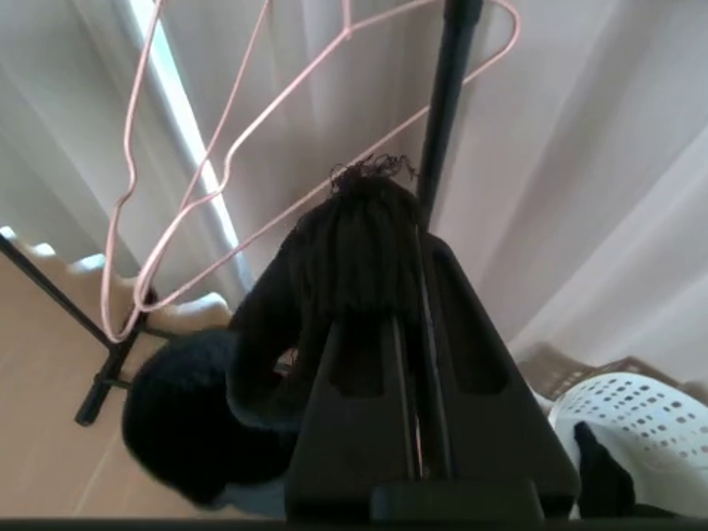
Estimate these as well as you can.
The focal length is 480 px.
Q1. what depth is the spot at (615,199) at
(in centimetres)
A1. 61.7 centimetres.

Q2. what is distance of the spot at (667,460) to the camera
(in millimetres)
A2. 1094 millimetres.

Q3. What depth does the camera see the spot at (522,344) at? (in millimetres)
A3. 1065 millimetres.

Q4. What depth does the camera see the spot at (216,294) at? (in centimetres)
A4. 141.1 centimetres.

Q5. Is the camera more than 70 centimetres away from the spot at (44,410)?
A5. Yep.

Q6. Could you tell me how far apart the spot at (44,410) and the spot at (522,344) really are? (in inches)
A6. 48.7 inches.

